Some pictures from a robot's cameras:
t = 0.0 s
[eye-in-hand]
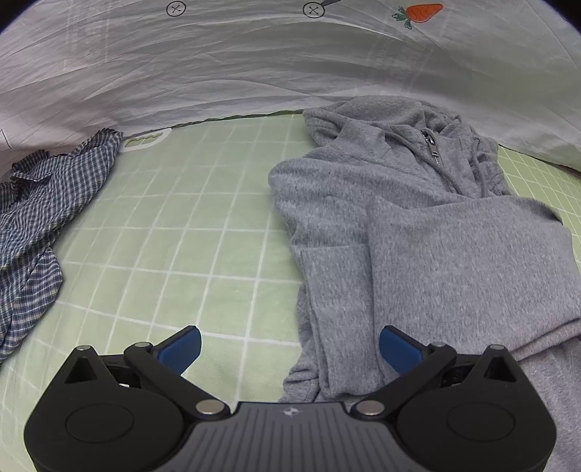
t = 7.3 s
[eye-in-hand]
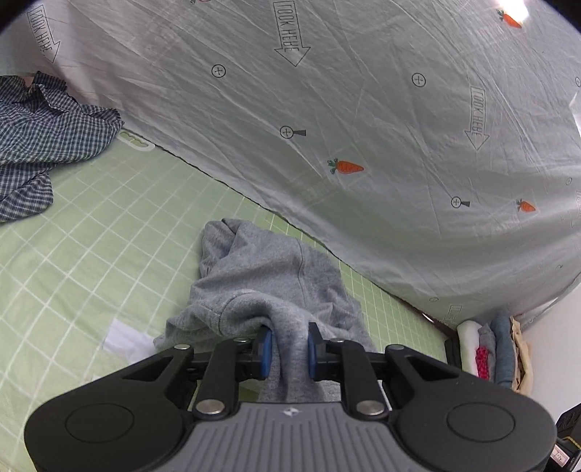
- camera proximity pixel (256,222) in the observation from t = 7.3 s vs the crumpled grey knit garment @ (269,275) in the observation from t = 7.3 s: crumpled grey knit garment @ (269,275) in the observation from t = 7.3 s
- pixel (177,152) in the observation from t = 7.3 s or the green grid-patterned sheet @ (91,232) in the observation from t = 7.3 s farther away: pixel (177,152) in the observation from t = 7.3 s
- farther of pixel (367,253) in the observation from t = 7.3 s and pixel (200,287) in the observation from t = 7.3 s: pixel (367,253) in the observation from t = 7.3 s
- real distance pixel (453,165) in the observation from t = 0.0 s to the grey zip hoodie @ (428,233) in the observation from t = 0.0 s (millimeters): 114
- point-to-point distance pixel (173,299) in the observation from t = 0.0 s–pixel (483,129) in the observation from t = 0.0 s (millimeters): 490
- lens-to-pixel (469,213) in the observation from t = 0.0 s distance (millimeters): 193
